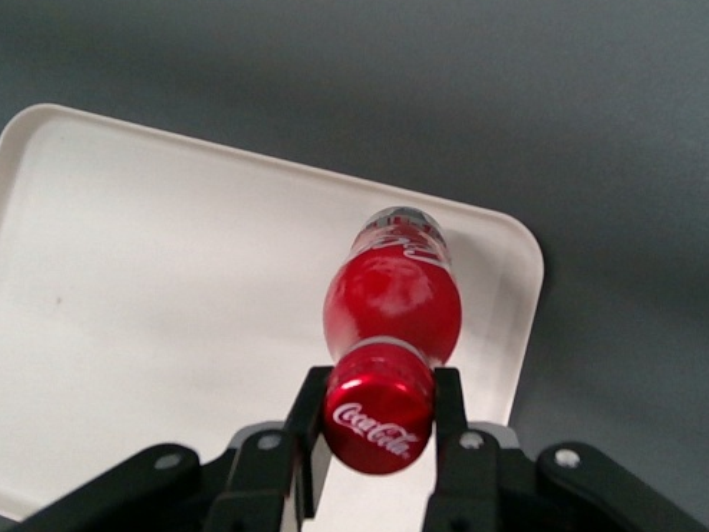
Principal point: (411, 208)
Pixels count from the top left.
1. xyz of the bottle relative to the camera, in cm, axes x right, y down, z forward.
(-0.6, 3.2, 18.0)
